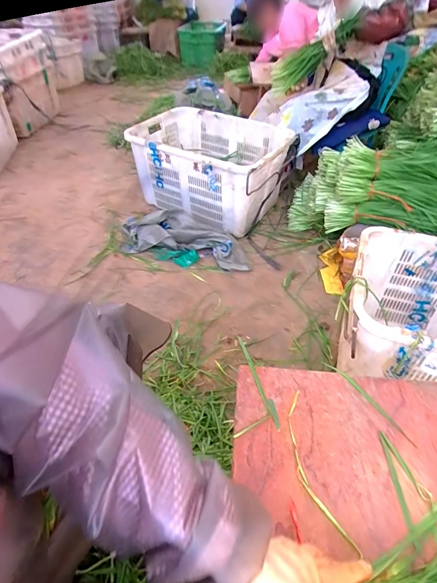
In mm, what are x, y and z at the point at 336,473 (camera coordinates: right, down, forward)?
(171, 264, 474)

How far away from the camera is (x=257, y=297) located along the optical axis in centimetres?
130.5

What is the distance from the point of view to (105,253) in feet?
4.754

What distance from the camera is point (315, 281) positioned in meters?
1.341

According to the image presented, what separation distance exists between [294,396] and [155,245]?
1012 millimetres

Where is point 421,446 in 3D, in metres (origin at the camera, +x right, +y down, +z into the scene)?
(0.311, 0.238, 0.502)

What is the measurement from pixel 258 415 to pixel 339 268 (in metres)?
1.000

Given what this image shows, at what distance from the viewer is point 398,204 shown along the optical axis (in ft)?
4.063

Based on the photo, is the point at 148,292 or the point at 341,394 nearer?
the point at 341,394

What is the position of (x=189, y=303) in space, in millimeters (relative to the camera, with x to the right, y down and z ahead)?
(-110, 45, 1245)

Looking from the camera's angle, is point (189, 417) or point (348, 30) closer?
point (189, 417)

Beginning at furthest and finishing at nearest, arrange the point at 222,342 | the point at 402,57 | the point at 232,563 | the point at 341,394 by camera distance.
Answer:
the point at 402,57, the point at 222,342, the point at 341,394, the point at 232,563

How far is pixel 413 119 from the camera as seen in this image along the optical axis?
1623mm

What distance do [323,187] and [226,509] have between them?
1.328m

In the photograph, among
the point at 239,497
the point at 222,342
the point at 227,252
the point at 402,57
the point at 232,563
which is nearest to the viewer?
the point at 232,563

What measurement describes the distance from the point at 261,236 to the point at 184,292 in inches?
19.21

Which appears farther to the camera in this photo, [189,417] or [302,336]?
[302,336]

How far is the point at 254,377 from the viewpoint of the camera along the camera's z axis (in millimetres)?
580

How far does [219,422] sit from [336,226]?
951 millimetres

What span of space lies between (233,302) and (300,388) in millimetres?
742

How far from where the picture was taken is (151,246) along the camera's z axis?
4.622 ft

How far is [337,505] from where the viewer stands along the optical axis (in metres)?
0.446

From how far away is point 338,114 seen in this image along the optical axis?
59.21 inches
